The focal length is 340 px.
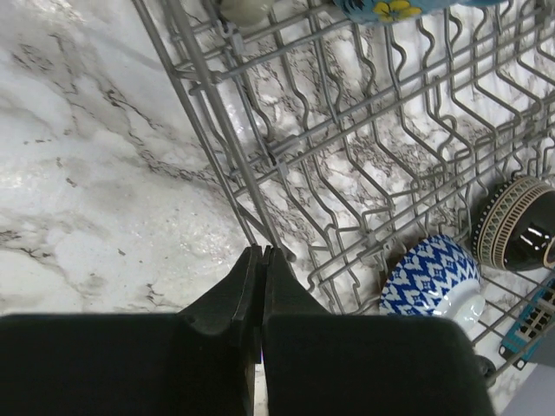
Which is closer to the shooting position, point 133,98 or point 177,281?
point 133,98

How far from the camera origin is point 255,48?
20.8cm

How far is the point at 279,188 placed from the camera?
25.6 cm

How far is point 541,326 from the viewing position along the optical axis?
54.9 centimetres

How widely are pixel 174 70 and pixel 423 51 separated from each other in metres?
0.194

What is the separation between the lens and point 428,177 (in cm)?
31.9

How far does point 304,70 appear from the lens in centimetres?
22.8

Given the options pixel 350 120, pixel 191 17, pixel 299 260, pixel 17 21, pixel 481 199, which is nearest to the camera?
pixel 17 21

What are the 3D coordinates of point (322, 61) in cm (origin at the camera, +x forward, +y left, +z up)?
(22.8, -2.8, 10.1)

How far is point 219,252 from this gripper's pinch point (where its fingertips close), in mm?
112

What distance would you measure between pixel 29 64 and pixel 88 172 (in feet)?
0.193

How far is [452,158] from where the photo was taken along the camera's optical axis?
1.087 ft

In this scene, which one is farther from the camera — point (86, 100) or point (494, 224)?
point (494, 224)

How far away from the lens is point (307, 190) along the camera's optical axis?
0.268 metres

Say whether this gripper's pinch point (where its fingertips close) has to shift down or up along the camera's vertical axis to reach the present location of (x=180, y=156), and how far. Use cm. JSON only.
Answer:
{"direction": "up", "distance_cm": 5.4}

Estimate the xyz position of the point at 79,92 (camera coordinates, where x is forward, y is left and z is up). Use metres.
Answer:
(0.176, 0.106, 0.063)

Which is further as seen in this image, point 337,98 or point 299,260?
point 299,260

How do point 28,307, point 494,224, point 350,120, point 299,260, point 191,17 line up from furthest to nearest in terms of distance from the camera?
1. point 494,224
2. point 299,260
3. point 350,120
4. point 28,307
5. point 191,17

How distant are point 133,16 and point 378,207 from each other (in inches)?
9.32

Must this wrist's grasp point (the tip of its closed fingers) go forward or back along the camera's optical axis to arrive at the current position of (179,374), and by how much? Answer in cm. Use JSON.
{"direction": "back", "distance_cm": 10.6}

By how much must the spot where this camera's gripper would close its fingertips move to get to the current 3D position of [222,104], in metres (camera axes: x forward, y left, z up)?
(0.039, 0.025, 0.079)

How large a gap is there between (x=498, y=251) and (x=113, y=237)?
36.6cm

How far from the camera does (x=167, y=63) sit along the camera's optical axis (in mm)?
187

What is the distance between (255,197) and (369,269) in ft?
0.545

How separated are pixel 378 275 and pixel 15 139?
1.029 ft

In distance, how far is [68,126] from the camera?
0.591ft

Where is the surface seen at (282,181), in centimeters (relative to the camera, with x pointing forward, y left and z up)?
(25.2, -0.1, 2.3)
